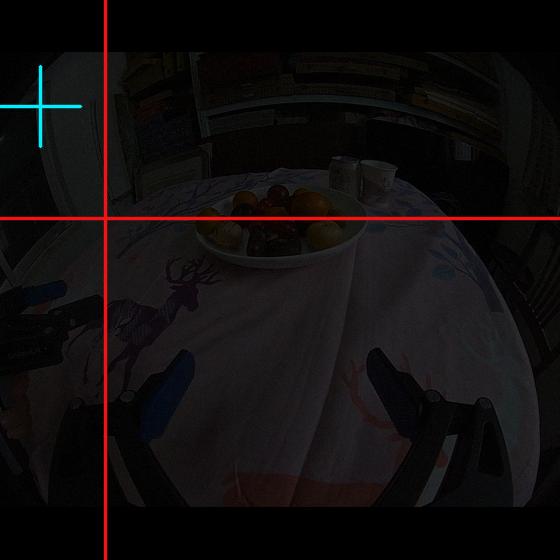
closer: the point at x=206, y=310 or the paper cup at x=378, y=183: the point at x=206, y=310
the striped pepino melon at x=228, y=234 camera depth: 10.4 inches
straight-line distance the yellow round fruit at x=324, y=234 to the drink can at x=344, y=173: 7.4 inches
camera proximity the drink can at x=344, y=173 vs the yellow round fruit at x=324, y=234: the yellow round fruit
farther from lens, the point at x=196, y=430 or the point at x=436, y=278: the point at x=436, y=278
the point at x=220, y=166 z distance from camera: 42.5 inches
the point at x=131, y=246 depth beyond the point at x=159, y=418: 11.4 inches
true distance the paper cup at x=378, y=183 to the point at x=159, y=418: 16.7 inches
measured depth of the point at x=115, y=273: 11.6 inches
